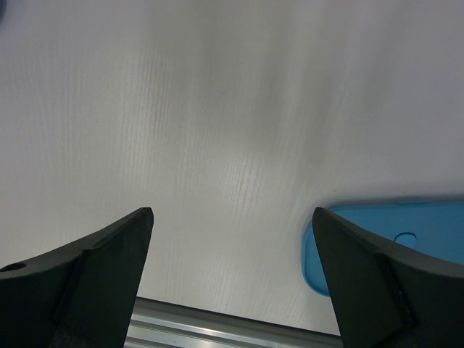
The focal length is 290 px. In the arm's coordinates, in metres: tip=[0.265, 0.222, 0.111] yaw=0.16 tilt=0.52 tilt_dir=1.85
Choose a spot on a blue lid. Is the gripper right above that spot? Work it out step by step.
Blue lid: pixel (428, 228)
Spot straight below the gripper: (241, 159)
Gap right in the picture ≈ 0.167 m
Gap up in the picture ≈ -0.061 m
Picture right, in the arm's axes = (cos(yaw), sin(yaw)) = (cos(0.16), sin(0.16)) = (0.987, 0.159)
Picture up, in the arm's axes = (-sin(yaw), cos(yaw)) = (-0.159, 0.987)
Move = gap right * picture right + gap up * picture up = 0.167 * (0.987, 0.159) + (-0.061) * (-0.159, 0.987) = (0.175, -0.034) m
Goal = tip + move = (0.265, 0.222) + (0.175, -0.034) = (0.440, 0.188) m
Distance to move = sqrt(0.175^2 + (-0.034)^2) = 0.178 m
Lined up (within 0.02 m)? 0.178 >= 0.02, so no
